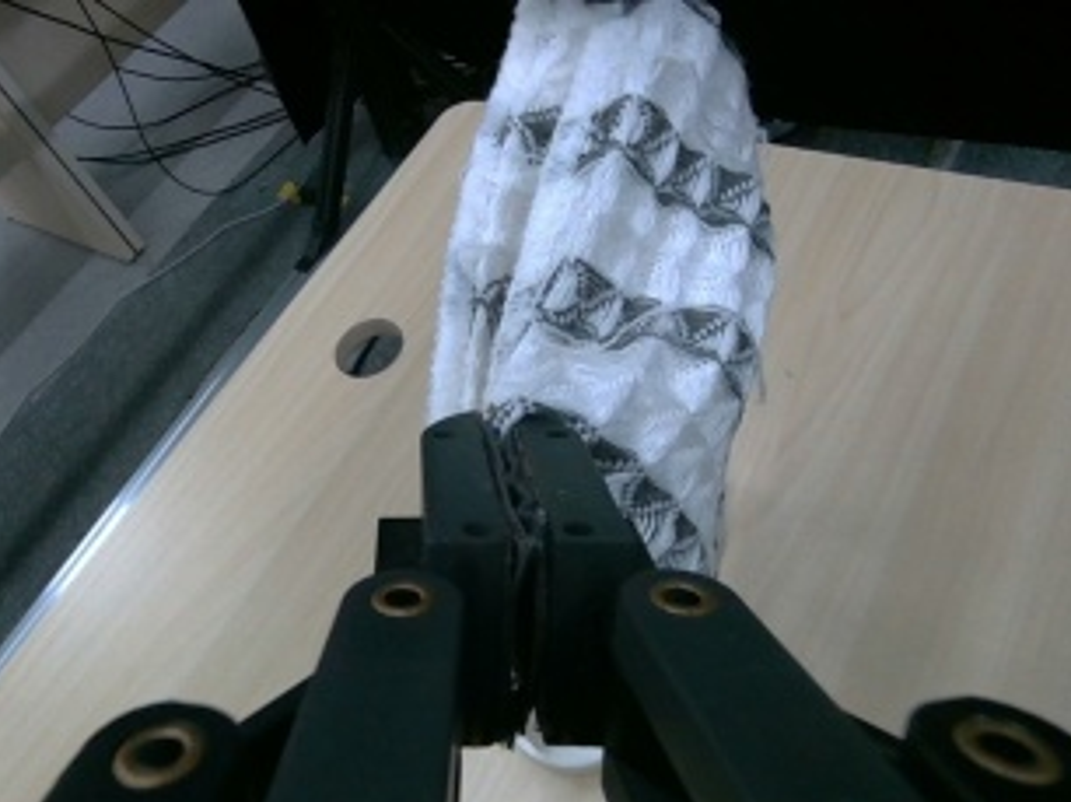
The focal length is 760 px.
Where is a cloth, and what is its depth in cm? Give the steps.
Position in the image: (607, 288)
Edges: (452, 245), (769, 298)
Apparent span = √((769 − 452)² + (298 − 245)²) = 321 px
Physical span ≈ 6.5 cm
Depth = focal length × physical span ÷ apparent span = 760 × 6.5 ÷ 321 = 15.4 cm
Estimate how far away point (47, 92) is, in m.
1.418
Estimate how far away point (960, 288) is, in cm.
41.4
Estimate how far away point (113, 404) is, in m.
1.459
